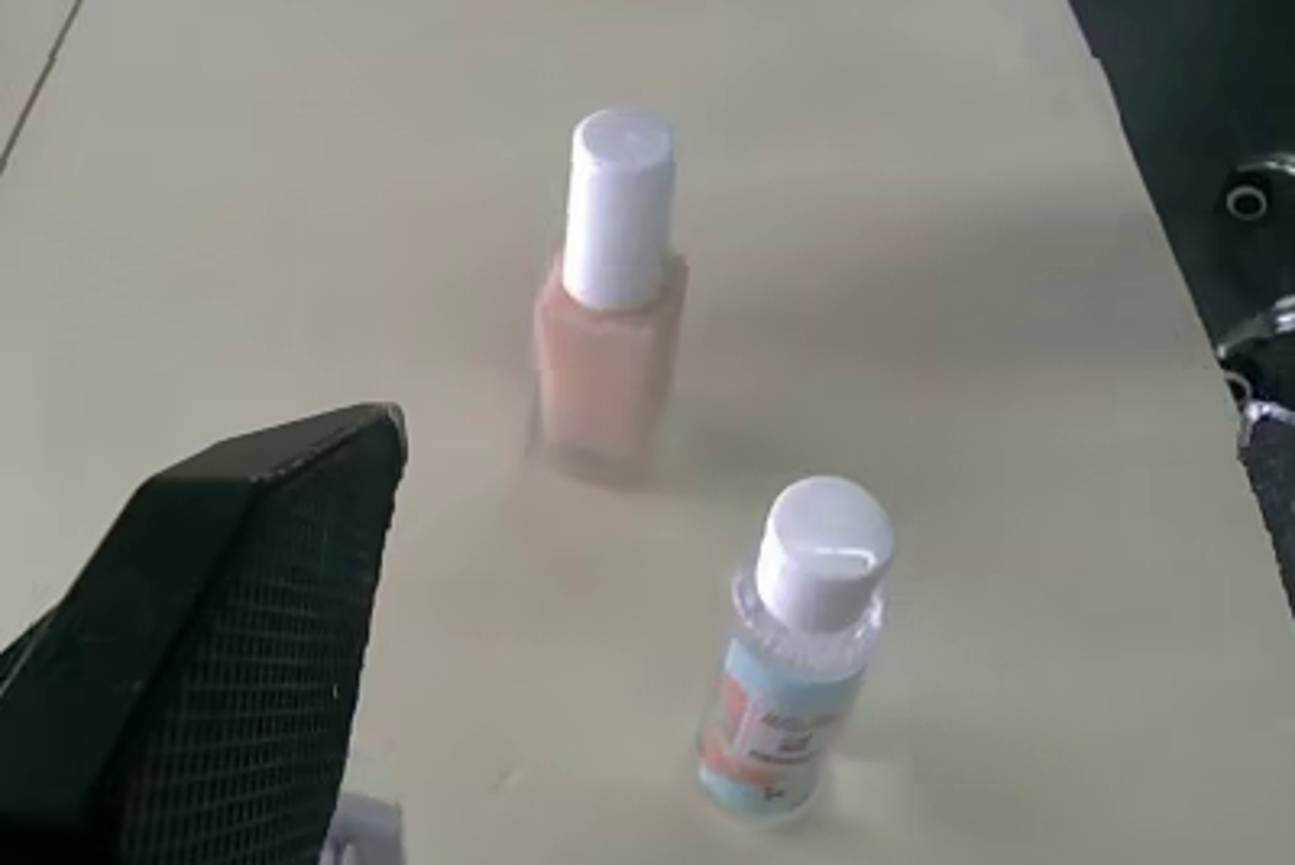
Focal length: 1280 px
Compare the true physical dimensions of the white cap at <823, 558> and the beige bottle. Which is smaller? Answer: The white cap
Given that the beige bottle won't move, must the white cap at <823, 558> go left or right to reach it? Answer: Left
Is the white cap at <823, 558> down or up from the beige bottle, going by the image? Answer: Down
